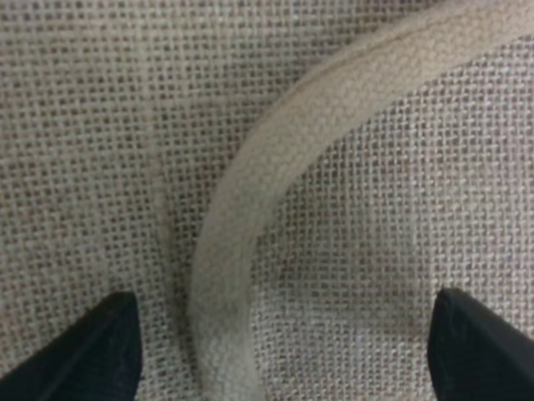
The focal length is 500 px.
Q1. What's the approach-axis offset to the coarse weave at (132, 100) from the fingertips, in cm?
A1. 1.9 centimetres

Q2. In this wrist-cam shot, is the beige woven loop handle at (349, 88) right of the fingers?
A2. Yes

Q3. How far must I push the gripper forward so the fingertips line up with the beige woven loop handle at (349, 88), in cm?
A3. 2.1 centimetres

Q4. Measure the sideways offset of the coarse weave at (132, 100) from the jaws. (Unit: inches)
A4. Left: 1.4 inches

